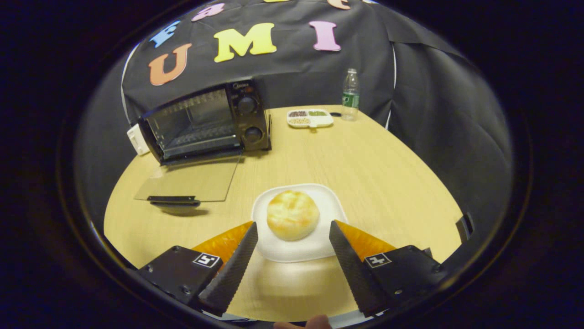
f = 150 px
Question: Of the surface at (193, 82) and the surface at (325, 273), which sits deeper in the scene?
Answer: surface at (193, 82)

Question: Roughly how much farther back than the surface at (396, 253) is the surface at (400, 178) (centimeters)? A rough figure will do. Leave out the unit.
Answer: 18

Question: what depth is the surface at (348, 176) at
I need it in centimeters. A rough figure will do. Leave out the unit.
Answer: 27

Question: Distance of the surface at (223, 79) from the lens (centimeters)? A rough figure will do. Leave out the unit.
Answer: 61

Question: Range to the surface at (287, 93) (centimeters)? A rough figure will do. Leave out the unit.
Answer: 71

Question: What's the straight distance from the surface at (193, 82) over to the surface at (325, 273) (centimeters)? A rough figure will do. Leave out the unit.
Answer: 102

